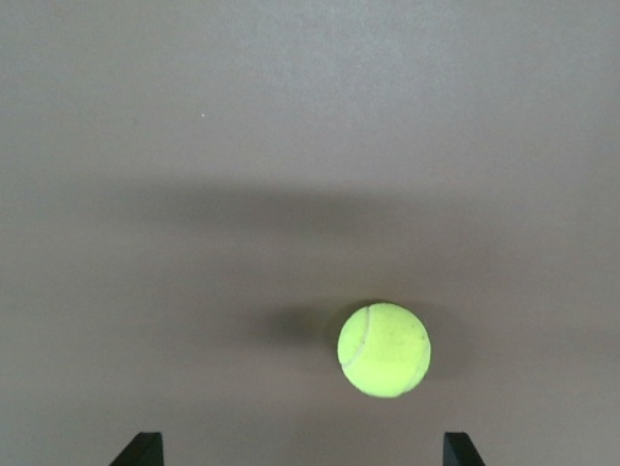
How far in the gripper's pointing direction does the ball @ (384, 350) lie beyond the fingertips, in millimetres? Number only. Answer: 154
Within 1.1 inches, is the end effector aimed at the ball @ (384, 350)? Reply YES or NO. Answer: NO
